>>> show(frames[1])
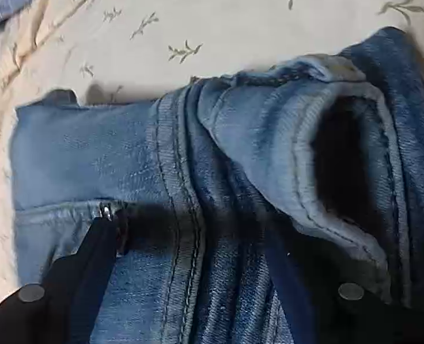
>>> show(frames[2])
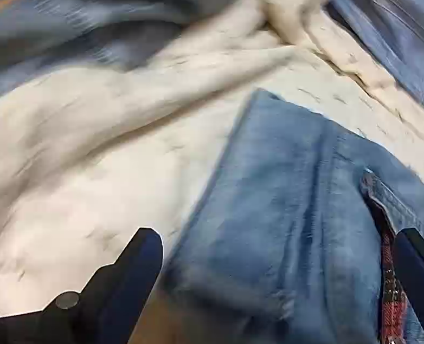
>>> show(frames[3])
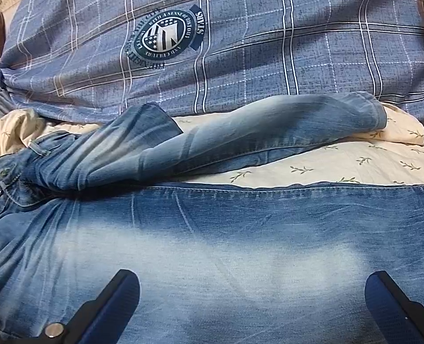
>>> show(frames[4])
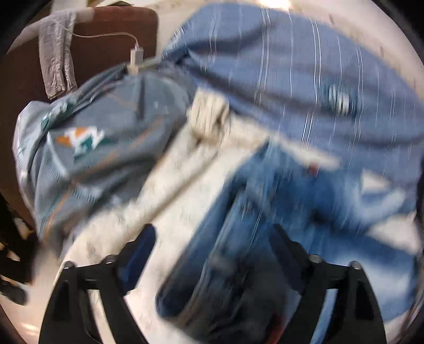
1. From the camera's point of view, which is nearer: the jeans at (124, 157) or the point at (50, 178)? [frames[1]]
The jeans at (124, 157)
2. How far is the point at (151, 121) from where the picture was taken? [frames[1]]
136 mm
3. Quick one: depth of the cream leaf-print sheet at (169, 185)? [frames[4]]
243 mm
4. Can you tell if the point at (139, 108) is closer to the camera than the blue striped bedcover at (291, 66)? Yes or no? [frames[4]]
Yes
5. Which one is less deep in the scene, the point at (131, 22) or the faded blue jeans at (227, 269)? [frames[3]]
The faded blue jeans at (227, 269)
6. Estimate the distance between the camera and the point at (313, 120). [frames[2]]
210 mm
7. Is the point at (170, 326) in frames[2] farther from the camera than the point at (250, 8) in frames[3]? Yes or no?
No
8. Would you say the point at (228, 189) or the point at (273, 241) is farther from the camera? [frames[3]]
The point at (228, 189)
